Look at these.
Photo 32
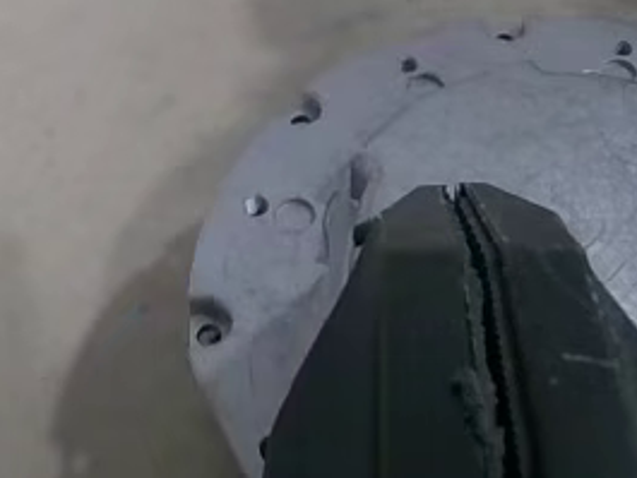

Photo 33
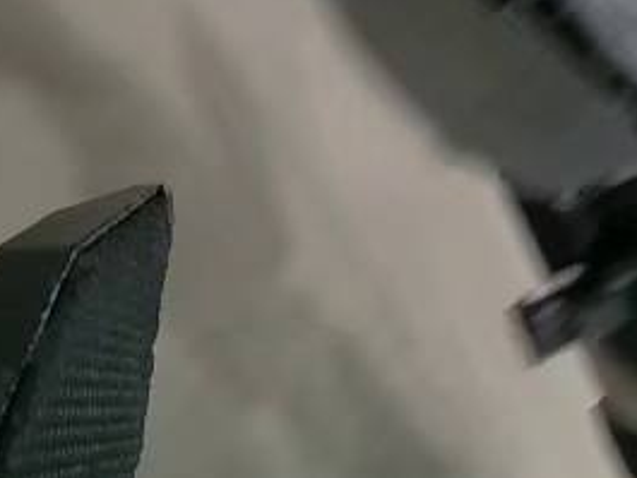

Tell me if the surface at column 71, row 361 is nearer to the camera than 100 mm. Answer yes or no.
yes
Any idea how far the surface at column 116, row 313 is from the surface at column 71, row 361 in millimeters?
The distance of the surface at column 116, row 313 from the surface at column 71, row 361 is about 13 mm.
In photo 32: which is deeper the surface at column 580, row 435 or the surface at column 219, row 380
Looking at the surface at column 580, row 435 and the surface at column 219, row 380, the one further back is the surface at column 219, row 380.
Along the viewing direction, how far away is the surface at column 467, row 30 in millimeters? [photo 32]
The surface at column 467, row 30 has a depth from the camera of 141 mm.
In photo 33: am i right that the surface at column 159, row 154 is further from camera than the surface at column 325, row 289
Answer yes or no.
no
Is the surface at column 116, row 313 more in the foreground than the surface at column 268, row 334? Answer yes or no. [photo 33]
yes
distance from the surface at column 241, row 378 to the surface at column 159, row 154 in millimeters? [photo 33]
From the surface at column 241, row 378 to the surface at column 159, row 154 it is 59 mm.
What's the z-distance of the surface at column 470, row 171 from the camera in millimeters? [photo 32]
From the lens, the surface at column 470, row 171 is about 121 mm away.
